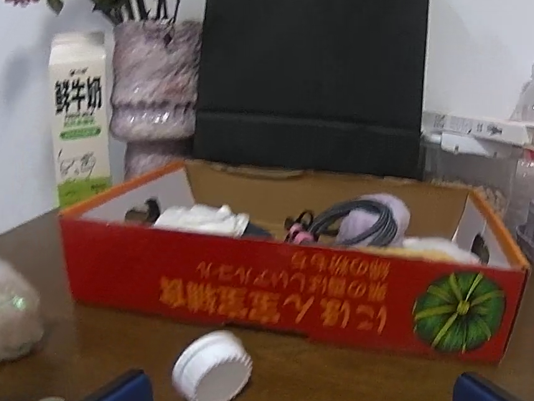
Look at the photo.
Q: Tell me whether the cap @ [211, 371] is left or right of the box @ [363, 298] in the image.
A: left
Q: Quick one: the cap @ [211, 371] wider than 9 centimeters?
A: no
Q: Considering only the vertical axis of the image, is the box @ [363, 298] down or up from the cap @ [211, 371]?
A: up
